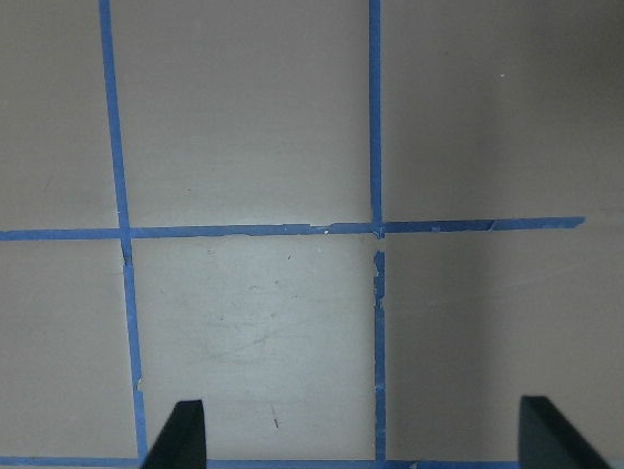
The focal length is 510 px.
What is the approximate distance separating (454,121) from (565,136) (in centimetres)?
9.9

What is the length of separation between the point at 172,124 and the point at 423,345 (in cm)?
31.5

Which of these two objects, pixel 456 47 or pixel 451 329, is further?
pixel 451 329

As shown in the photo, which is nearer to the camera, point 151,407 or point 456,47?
point 456,47

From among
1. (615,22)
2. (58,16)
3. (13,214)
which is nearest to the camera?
(615,22)

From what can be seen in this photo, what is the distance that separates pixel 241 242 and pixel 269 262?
0.033 m

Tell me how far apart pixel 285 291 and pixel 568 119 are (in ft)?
0.979

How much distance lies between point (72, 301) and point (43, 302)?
1.17 inches

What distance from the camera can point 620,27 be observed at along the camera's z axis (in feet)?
1.420

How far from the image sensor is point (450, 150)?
460mm

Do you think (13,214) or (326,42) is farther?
(13,214)

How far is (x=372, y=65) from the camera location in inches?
17.81

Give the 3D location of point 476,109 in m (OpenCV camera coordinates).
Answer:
(0.146, -0.111, 0.453)

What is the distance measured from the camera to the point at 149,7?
1.498 feet

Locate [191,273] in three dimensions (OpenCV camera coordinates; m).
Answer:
(-0.116, 0.037, 0.496)

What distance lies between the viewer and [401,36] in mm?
446

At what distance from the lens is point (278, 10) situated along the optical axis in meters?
0.450

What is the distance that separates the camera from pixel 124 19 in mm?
460

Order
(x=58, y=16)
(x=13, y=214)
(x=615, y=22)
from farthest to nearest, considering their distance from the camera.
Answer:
(x=13, y=214) → (x=58, y=16) → (x=615, y=22)

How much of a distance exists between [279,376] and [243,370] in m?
0.036

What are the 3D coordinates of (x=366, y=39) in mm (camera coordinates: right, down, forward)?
(48, -172, 449)

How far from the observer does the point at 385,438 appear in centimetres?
51.2

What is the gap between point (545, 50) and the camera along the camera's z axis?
17.33 inches
